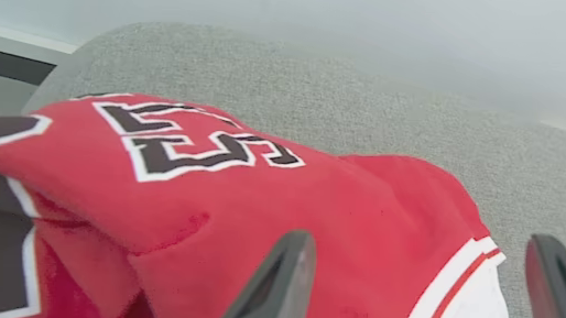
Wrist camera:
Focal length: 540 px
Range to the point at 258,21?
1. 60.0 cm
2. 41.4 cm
1. 60.0 cm
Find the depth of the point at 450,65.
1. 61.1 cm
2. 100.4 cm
1. 61.1 cm
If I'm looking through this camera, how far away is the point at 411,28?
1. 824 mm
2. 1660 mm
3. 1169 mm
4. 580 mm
4. 580 mm
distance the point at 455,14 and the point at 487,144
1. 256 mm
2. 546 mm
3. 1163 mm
1. 256 mm
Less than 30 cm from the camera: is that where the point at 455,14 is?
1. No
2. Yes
1. No
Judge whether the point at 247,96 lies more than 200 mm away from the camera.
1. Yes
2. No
1. Yes
